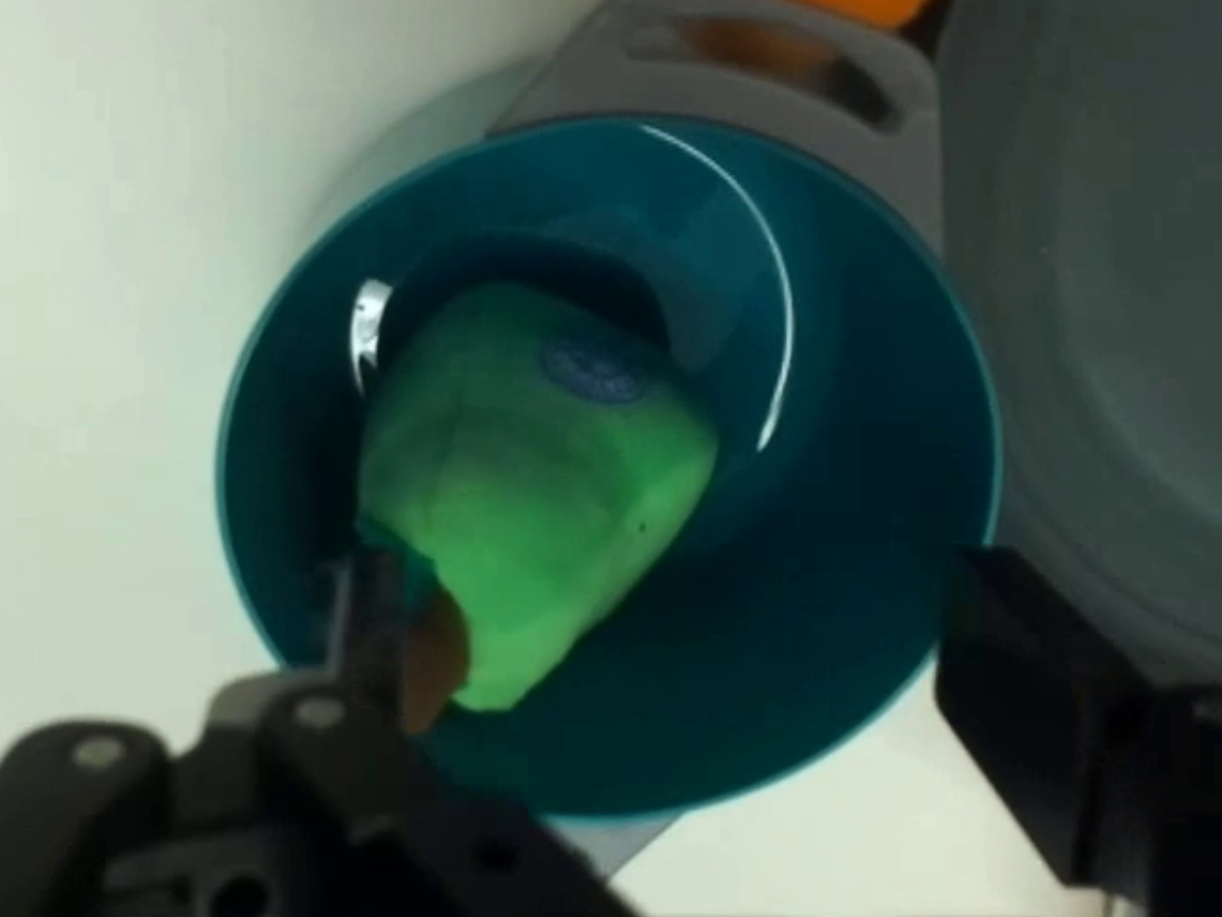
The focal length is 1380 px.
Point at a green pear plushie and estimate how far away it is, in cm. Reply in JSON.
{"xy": [540, 487], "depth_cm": 22.1}
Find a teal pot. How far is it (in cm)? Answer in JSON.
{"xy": [823, 646], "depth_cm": 23.7}
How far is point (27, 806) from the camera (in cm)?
10.7
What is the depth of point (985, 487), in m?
0.20
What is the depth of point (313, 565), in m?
0.23
